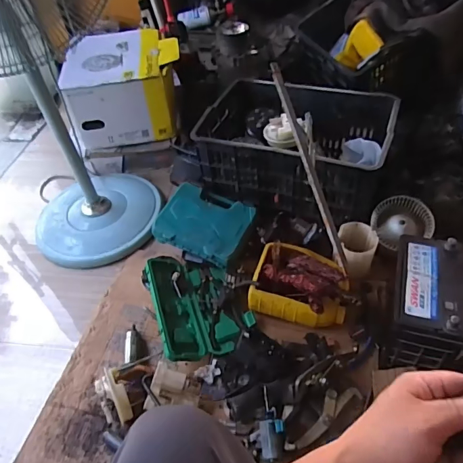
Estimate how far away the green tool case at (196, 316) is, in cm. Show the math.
Edges: (171, 256), (198, 361)
Actual size ~ 26.1 cm
Size in the image = sqrt((198 - 171)**2 + (361 - 256)**2) = 108 px
Focal length ~ 410 px
Distance from the camera = focal length * actual size / size in the image = 410 * 26.1 / 108 = 99.1 cm
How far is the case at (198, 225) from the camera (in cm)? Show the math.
Edges: (164, 205), (242, 239)
Actual size ~ 23.1 cm
Size in the image = sqrt((242 - 164)**2 + (239 - 205)**2) = 85 px
Distance from the camera = focal length * actual size / size in the image = 410 * 23.1 / 85 = 111.4 cm
